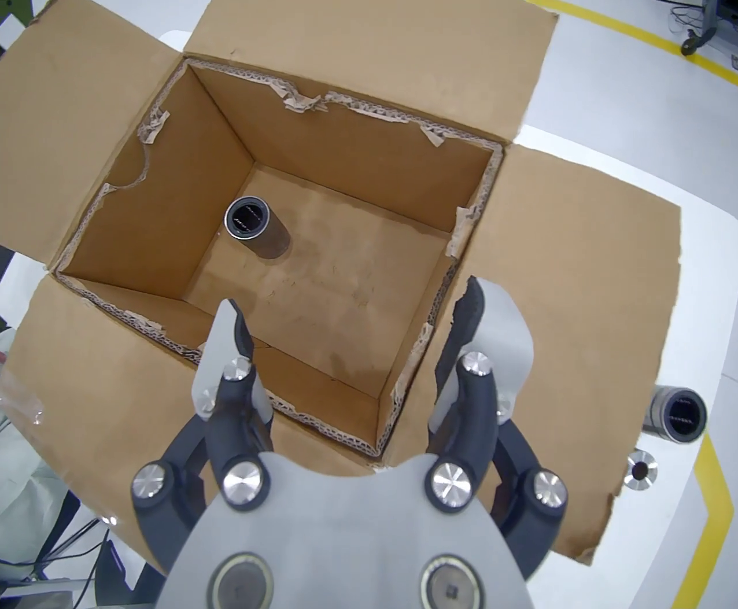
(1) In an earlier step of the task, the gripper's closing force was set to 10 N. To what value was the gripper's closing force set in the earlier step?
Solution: The gripper's closing force was set to 10 N.
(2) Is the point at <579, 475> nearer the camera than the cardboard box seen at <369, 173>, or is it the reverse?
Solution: The point at <579, 475>.
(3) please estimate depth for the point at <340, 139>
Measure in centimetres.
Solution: 25.2cm.
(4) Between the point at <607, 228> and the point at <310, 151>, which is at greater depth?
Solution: The point at <310, 151>.
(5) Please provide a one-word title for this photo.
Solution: Unpacking
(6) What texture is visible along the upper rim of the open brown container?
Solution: The rim has a rough, torn texture with exposed corrugation.
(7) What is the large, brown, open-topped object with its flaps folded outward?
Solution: A cardboard box
